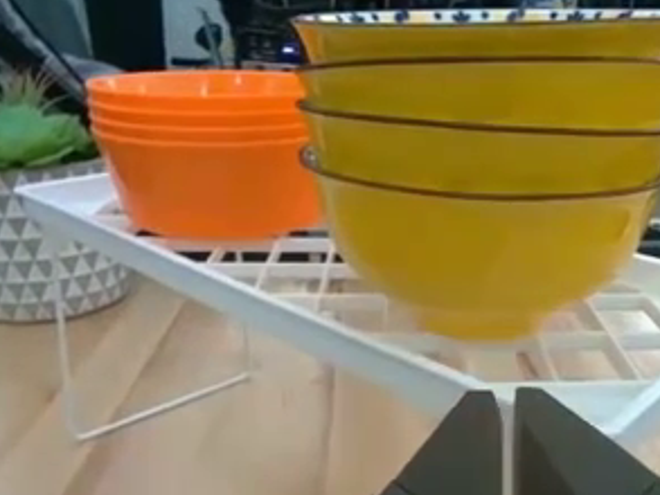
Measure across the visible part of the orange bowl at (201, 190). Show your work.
Actual span ≈ 4.0 cm
Edges: (207, 237), (208, 145)
Apparent span = √((208 - 207)² + (237 - 145)²) = 92 px
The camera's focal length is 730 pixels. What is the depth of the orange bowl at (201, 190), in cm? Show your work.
Depth = focal length × actual span / apparent span = 730 × 4.0 / 92 = 31.7 cm
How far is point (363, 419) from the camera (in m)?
0.47
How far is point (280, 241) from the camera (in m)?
0.32
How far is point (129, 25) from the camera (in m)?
3.42
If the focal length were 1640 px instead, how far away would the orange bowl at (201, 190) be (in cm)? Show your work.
Depth = focal length × actual span / apparent span = 1640 × 4.0 / 92 = 71.3 cm
